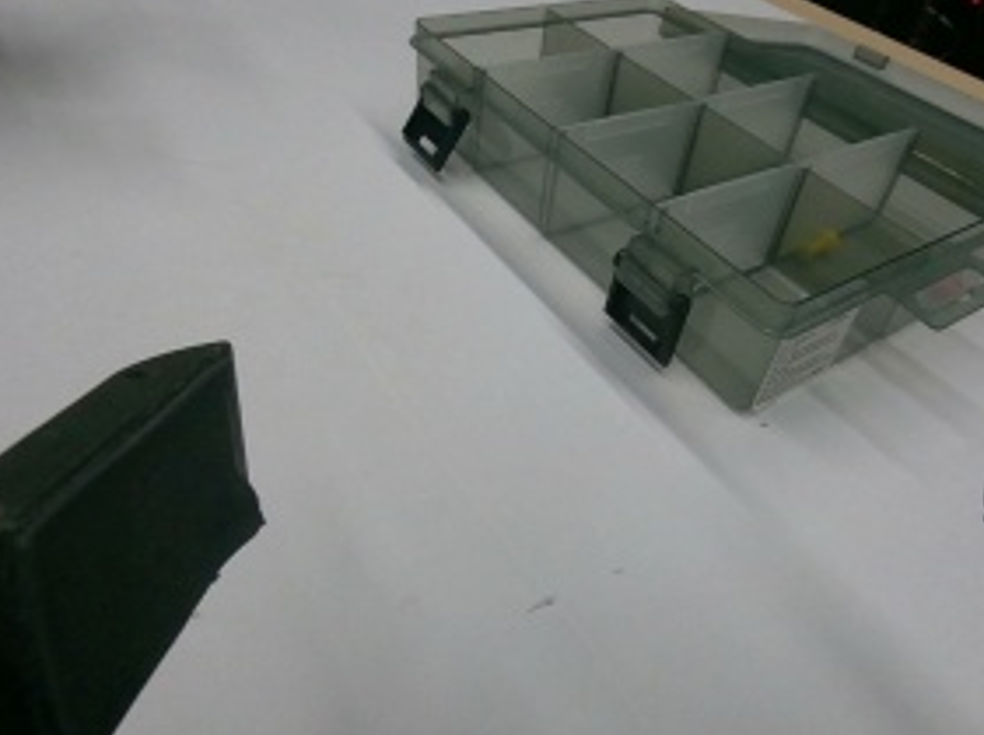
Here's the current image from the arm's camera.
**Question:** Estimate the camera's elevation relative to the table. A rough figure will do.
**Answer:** 152 millimetres.

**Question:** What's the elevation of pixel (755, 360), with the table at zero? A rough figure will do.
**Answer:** 22 millimetres.

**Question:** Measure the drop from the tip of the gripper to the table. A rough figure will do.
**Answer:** 73 millimetres.

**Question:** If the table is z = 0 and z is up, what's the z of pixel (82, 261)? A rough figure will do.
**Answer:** 0 millimetres.

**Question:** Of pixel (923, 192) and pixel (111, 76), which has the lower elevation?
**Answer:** Pixel (111, 76).

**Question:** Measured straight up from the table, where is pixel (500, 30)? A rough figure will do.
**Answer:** 34 millimetres.

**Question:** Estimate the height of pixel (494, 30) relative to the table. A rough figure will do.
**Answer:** 35 millimetres.

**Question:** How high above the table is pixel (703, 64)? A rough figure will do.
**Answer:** 28 millimetres.

